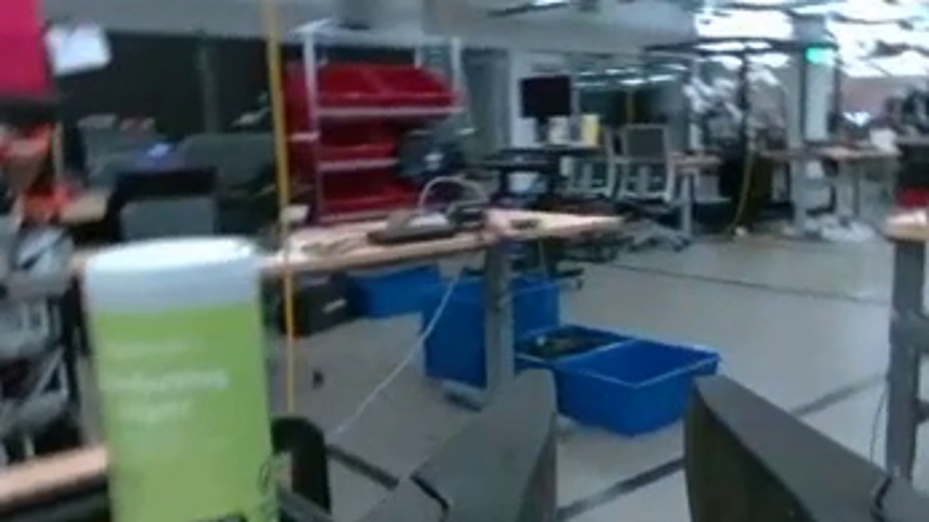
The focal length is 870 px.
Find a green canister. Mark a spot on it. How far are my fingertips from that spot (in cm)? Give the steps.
Where the fingertips would meet: pixel (615, 405), depth ≈ 10.9 cm
Green canister: pixel (180, 402), depth ≈ 53.8 cm
Forward = object depth - fingertip depth = 53.8 - 10.9 = 42.9 cm
Right of the fingertips ≈ -22.9 cm
Down from the fingertips ≈ 7.2 cm
Total distance = √(forward² + right² + down²) = √(42.9² + (-22.9)² + 7.2²) = 49.2 cm
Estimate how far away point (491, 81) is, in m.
5.204
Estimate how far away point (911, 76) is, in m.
5.184
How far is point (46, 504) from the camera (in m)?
0.687
